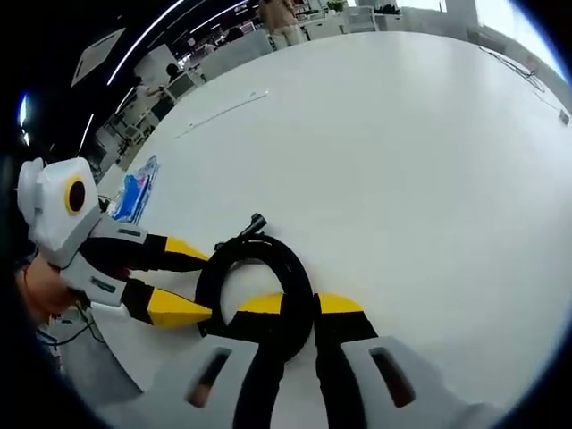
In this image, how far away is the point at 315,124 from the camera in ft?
0.733

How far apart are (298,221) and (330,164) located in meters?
0.066

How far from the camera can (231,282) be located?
152mm

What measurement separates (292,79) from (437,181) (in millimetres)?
360

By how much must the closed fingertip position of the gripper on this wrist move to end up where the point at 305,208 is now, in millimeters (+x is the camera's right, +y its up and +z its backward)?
(-4, 54, -38)

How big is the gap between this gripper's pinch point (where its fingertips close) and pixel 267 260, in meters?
0.038

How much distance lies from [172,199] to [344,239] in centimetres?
27.0

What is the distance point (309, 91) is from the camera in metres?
0.282

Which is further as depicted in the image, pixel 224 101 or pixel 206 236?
pixel 224 101

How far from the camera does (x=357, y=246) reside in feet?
0.438

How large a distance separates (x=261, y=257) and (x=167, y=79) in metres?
3.768

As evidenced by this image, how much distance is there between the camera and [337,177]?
0.171m

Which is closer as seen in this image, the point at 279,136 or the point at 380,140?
the point at 380,140

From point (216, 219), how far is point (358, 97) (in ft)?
0.824

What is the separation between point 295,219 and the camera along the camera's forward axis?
16.3 centimetres

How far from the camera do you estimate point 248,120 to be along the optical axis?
0.966 ft

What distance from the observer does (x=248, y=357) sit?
0.048 meters

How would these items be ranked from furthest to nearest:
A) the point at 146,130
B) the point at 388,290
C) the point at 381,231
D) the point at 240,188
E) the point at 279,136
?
the point at 146,130, the point at 279,136, the point at 240,188, the point at 381,231, the point at 388,290

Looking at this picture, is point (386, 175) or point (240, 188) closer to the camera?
point (386, 175)

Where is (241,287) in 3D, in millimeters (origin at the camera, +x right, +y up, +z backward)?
(-47, -68, -147)

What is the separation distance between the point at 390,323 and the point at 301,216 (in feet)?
0.366

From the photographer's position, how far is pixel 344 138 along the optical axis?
19.3cm

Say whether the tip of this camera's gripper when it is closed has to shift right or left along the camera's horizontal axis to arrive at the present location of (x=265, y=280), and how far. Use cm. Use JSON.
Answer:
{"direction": "left", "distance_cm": 3.6}

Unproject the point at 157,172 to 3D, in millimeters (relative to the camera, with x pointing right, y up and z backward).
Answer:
(-327, 82, -351)

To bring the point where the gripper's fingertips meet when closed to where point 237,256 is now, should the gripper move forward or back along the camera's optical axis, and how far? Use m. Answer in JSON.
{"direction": "forward", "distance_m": 0.022}

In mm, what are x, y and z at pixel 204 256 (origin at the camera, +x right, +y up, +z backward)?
(-84, -45, -154)

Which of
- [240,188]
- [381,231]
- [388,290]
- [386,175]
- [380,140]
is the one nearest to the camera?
[388,290]
